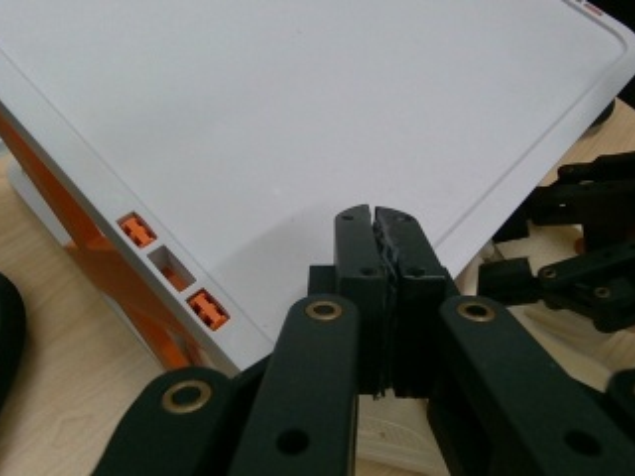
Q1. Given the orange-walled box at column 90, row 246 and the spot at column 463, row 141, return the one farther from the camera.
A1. orange-walled box at column 90, row 246

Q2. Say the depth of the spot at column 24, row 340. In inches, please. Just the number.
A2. 9.2

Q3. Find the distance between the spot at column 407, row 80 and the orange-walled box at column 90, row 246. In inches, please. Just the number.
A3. 5.3

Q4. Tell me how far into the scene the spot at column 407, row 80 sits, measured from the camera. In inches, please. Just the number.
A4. 6.0

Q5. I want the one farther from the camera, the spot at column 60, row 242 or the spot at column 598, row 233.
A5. spot at column 60, row 242

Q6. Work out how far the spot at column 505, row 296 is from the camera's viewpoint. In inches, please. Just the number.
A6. 8.0

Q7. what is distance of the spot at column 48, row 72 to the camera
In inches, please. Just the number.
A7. 4.8

